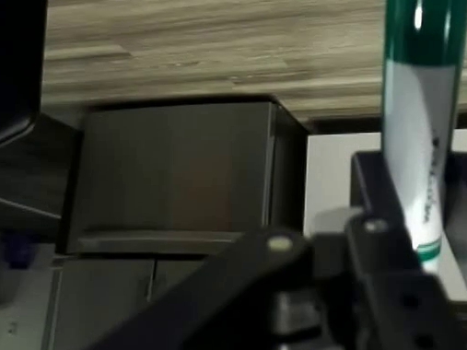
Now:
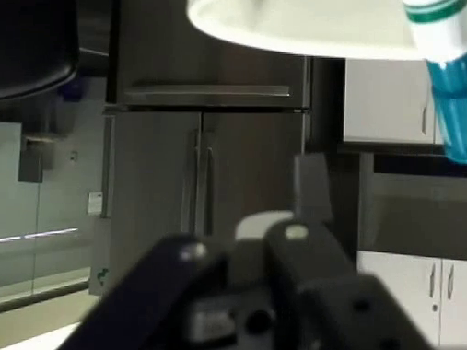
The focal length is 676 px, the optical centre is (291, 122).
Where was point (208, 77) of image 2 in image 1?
[161, 223]
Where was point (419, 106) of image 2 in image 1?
hidden
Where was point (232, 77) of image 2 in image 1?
[188, 227]
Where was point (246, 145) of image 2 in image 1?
hidden
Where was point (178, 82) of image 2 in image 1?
[132, 232]
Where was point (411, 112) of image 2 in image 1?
hidden
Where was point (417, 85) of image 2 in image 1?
hidden
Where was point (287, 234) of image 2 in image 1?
on the gripper
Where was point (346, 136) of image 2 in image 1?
hidden
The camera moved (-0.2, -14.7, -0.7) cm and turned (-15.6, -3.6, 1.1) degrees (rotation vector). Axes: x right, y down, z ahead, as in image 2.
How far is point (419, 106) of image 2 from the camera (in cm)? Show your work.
In image 1: hidden, so can't triangulate
Depth by eye ≈ 301.4 cm
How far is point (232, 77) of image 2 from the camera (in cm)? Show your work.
In image 1: (188, 227)
Lens distortion: small
Without the rotation = (188, 227) rotated by (15.6, 3.6, -1.1) degrees = (232, 43)
Parallax in y = 43 - 77 = -34 px
Pixels from centre = 43 - 122 = -79 px
Depth = (focal length × move down - pixels from centre × move ahead) / parallax = (676 × (-14.7) - (-79) × (-0.7)) / (-34) = (-9937.2 - 55.3) / (-34) = -9992.5 / (-34) = 293.9 cm
